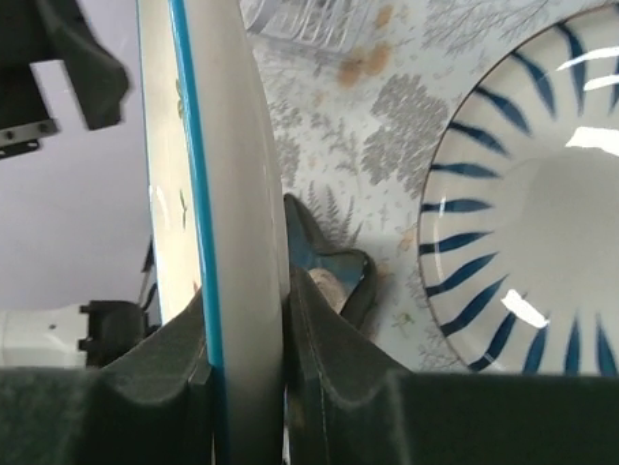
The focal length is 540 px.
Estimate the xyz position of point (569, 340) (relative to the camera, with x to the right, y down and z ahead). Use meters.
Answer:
(0.124, 0.052, 0.270)

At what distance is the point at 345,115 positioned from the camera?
0.49 metres

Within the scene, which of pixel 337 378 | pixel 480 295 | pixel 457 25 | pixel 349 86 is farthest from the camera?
pixel 349 86

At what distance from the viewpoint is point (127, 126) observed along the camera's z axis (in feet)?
2.76

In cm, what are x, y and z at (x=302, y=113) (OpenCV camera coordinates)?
(-0.9, -12.4, 55.8)

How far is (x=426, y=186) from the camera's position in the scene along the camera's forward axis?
1.153 ft

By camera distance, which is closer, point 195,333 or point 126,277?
point 195,333

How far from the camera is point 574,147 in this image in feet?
0.93

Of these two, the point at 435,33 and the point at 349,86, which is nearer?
the point at 435,33

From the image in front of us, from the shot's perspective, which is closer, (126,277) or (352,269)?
(352,269)

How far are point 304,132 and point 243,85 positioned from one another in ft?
1.52

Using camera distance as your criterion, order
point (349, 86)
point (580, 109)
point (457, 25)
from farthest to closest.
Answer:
point (349, 86) → point (457, 25) → point (580, 109)

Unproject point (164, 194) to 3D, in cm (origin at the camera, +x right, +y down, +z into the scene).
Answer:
(-6.8, -1.8, 24.6)

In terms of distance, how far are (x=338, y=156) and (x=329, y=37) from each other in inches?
5.30

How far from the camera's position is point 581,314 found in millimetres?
267

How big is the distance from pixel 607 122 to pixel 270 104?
0.42 m

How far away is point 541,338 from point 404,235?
134 millimetres

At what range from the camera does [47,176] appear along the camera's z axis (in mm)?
821

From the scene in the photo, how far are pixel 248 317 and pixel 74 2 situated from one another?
0.999ft

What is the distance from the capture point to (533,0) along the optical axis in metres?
0.33

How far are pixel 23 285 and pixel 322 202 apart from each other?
2.078 ft

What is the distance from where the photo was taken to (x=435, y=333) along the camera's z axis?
1.164 feet

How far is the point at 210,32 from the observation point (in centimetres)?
8.8
